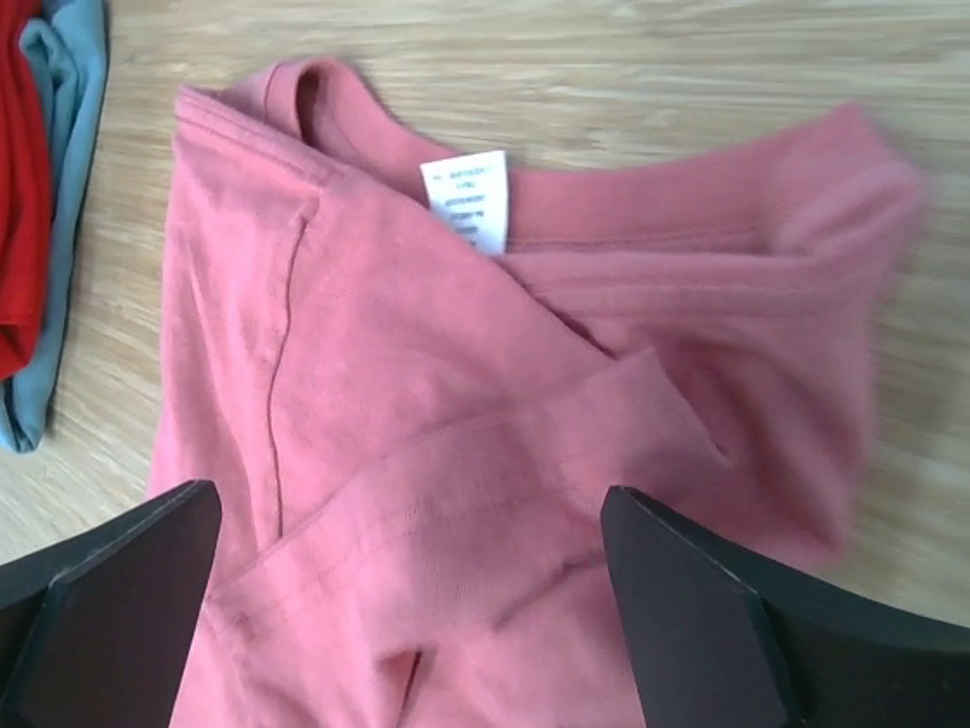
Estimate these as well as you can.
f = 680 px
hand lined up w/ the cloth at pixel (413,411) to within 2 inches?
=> yes
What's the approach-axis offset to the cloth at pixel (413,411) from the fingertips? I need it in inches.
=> 1.7
